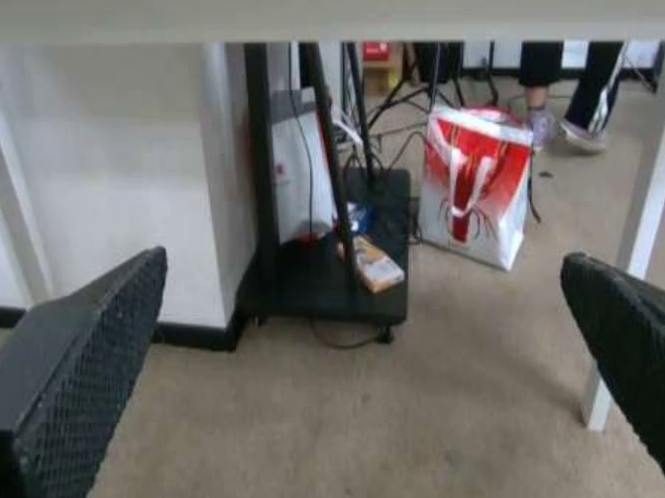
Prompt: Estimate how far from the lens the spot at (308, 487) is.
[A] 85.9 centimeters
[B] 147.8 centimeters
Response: [A] 85.9 centimeters

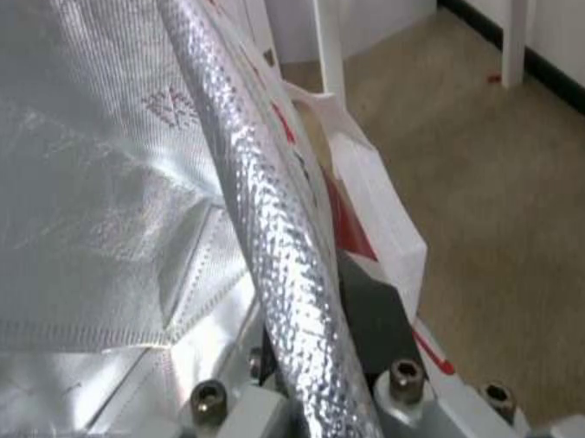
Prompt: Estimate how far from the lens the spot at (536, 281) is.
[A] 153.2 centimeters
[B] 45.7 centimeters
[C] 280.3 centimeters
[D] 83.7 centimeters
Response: [D] 83.7 centimeters

